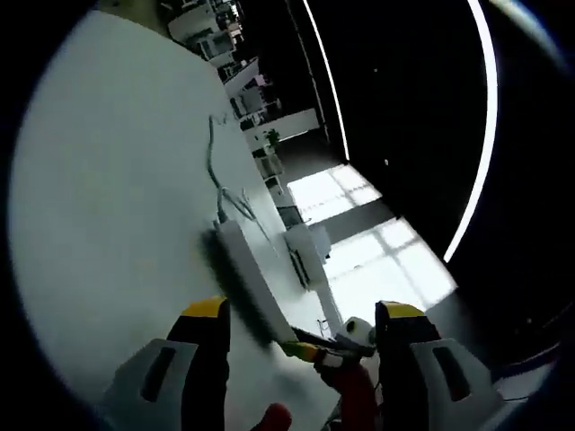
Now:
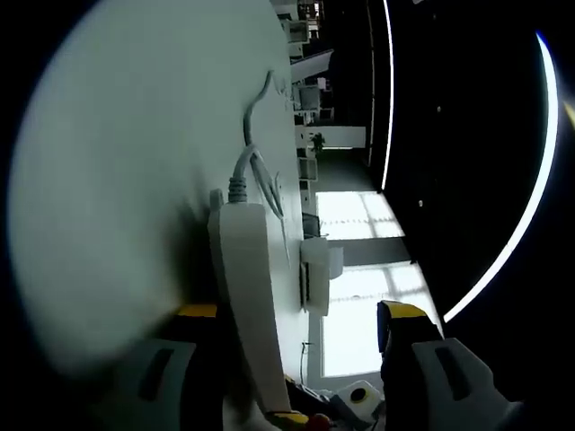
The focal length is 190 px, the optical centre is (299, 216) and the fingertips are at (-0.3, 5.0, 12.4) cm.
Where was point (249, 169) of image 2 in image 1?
[223, 199]
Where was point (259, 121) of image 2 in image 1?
[217, 162]
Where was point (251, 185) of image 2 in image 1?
[228, 208]
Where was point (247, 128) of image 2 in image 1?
[213, 175]
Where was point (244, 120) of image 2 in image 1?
[209, 170]
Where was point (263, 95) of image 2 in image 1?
[214, 142]
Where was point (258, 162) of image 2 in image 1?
[226, 191]
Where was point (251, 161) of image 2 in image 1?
[222, 194]
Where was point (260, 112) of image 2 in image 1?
[217, 154]
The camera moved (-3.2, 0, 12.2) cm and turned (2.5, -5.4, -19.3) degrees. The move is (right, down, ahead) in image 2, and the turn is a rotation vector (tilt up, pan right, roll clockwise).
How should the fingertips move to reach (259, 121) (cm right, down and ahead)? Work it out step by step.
In image 1: (217, 162)
Lens distortion: small
Corrected for the turn = (217, 162) rotated by (-2.5, 5.4, 19.3) degrees = (258, 152)
Parallax in y = 152 − 121 = 31 px
Pixels from centre = 152 − 216 = -64 px
Depth = (focal length × move down − pixels from centre × move ahead) ÷ parallax = (190 × 0 − (-64) × 12.2) ÷ 31 = (0 − (-780.8)) ÷ 31 = 780.8 ÷ 31 = 25.2 cm
Right of the camera ≈ -6.0 cm
Down from the camera ≈ -14.1 cm
Offset = (right, down, depth) − fingertips = (-6.0, -14.1, 25.2) − (-0.3, 5.0, 12.4) = (-5.7, -19.1, 12.8) cm
Between the fingers? no
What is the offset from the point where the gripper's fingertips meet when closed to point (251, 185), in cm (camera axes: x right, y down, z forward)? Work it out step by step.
In image 1: (228, 208)
Lens distortion: too large to triangulate
Depth by eye ≈ 21.9 cm
Right of the camera ≈ -5.8 cm
Down from the camera ≈ -3.7 cm
Offset = (right, down, depth) − fingertips = (-5.8, -3.7, 21.9) − (-0.3, 5.0, 12.4) = (-5.5, -8.7, 9.5) cm
Between the fingers? no
